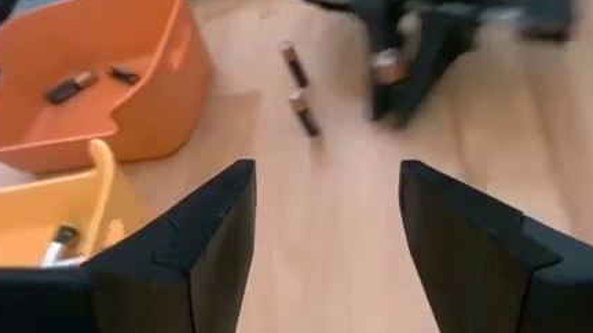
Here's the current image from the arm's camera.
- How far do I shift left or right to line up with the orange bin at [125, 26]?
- 0.163m to the left.
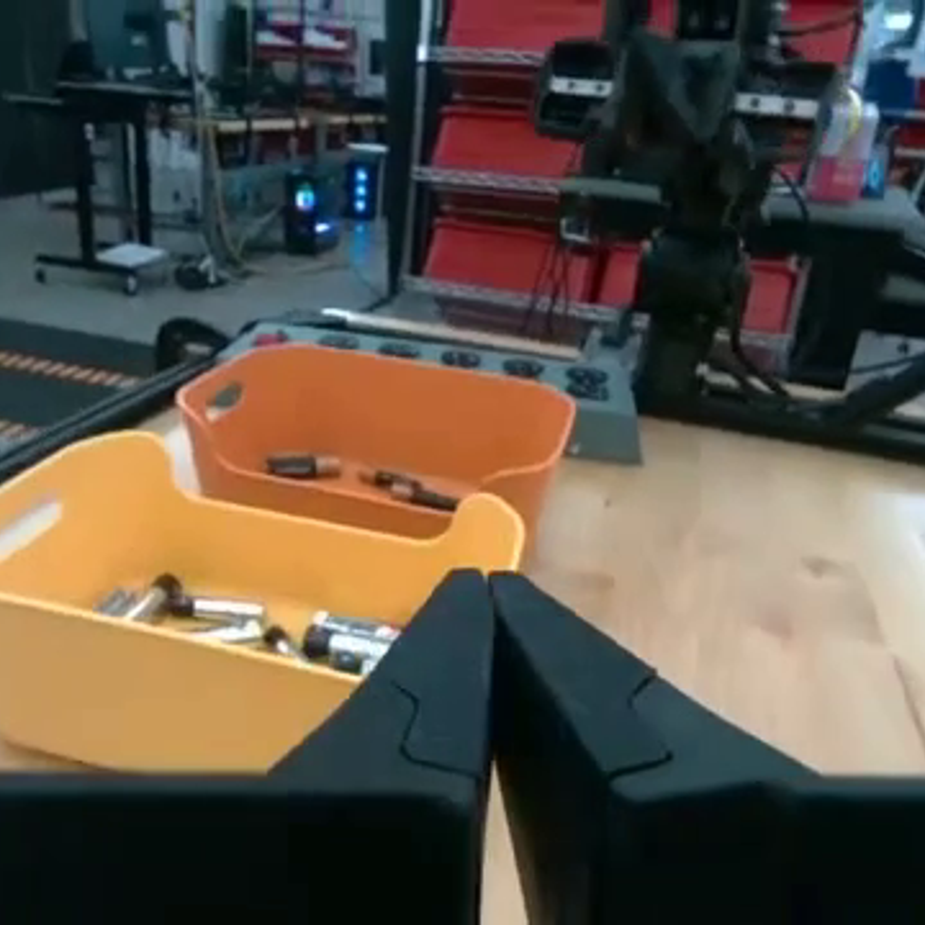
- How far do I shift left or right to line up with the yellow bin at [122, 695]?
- 0.108m to the left.
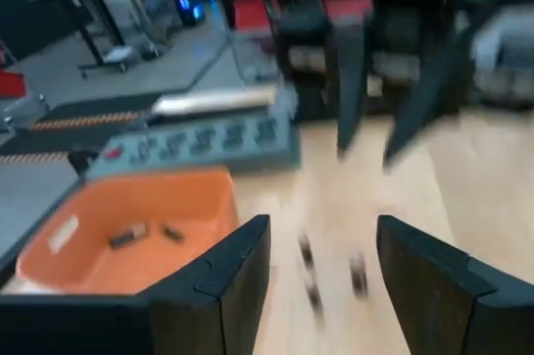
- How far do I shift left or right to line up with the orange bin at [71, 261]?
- 0.267m to the left.
